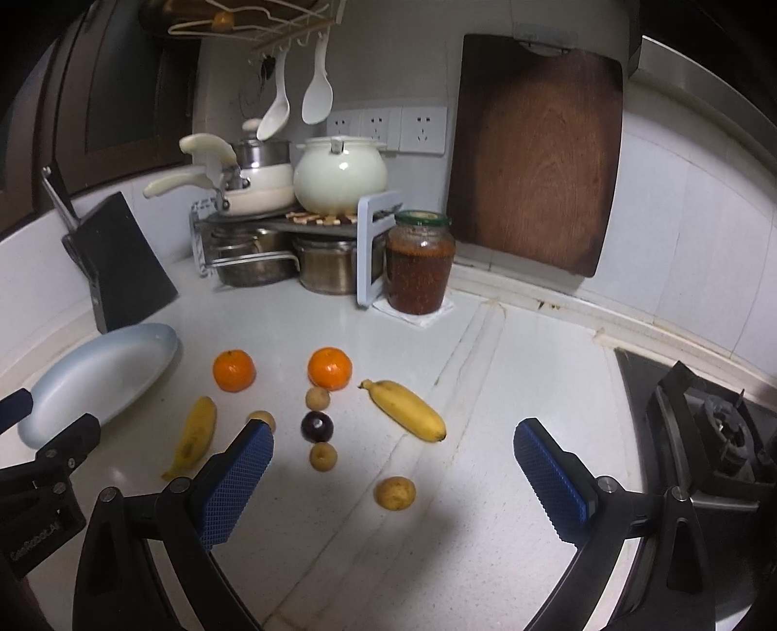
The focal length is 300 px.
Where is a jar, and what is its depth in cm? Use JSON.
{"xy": [419, 246], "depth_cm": 39.1}
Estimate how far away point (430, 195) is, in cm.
49.4
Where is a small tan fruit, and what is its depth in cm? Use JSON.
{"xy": [395, 493], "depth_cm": 18.8}
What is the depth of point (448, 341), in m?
0.395
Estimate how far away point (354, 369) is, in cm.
33.7
